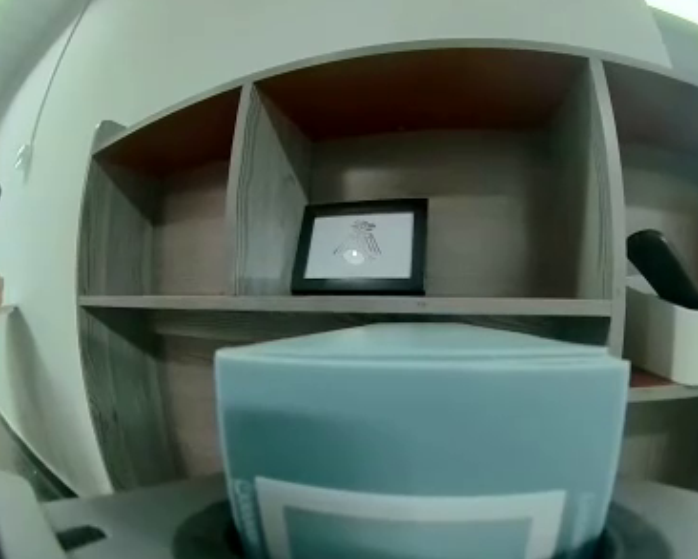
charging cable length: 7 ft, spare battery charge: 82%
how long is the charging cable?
7 ft

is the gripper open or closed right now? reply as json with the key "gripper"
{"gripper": "open"}

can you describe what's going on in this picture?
a light teal box is up close at the bottom of the view, right by the gripper. behind it is a grey wood-grain shelving unit against a pale wall, with a black-framed picture sitting in the middle compartment. off to the right there's a white container with something black sticking out of it.

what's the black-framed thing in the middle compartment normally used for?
it's used to display a picture or drawing.

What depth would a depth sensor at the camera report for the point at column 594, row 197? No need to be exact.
7 inches

